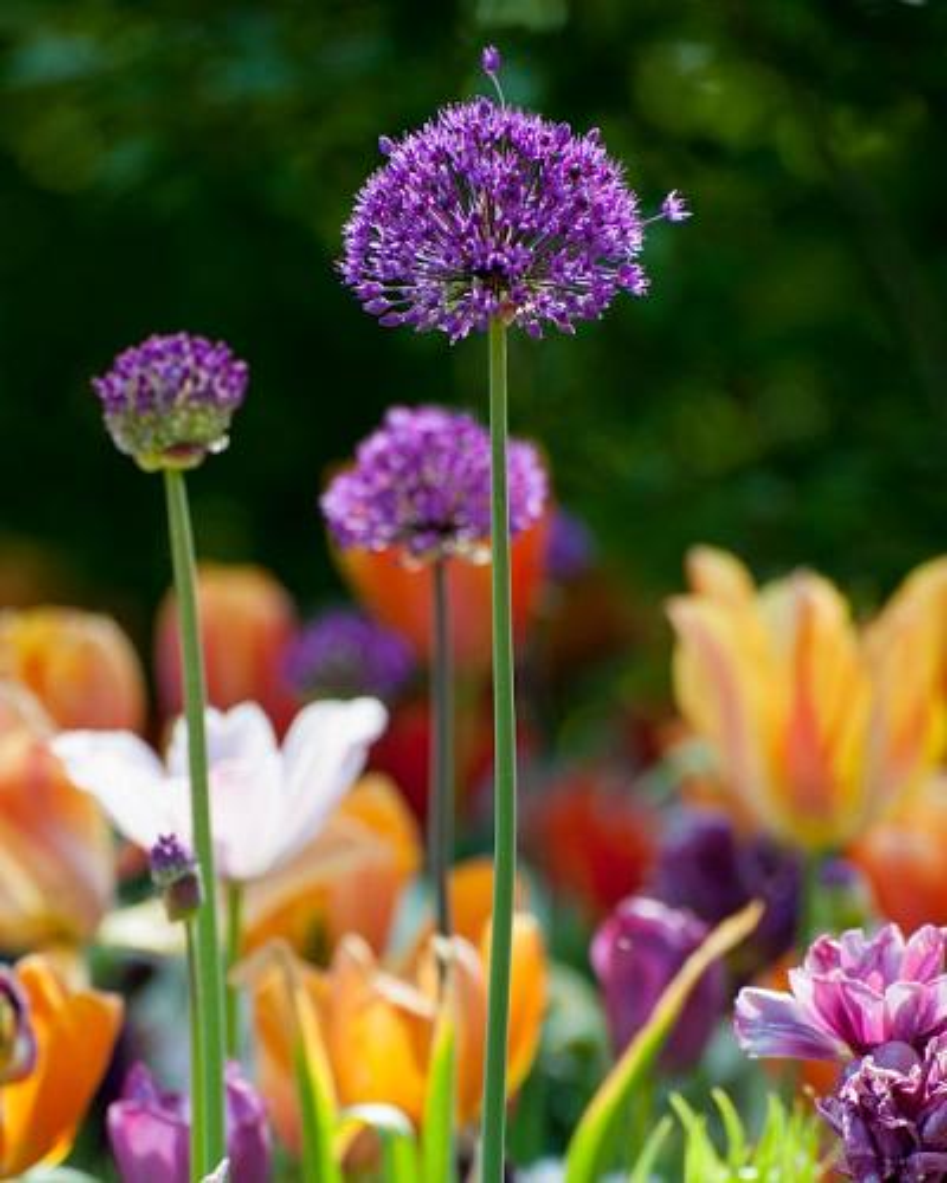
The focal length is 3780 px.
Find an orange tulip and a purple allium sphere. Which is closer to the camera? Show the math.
Orange tulip: pixel (401, 1018), depth ≈ 118.4 cm
Purple allium sphere: pixel (493, 225), depth ≈ 93.7 cm
Depths: 93.7 < 118.4
Answer: purple allium sphere
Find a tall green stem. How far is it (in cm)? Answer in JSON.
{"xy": [200, 824], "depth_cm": 103.8}
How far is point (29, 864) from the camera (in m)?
1.36
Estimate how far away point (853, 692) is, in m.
1.41
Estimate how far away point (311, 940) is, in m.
1.40
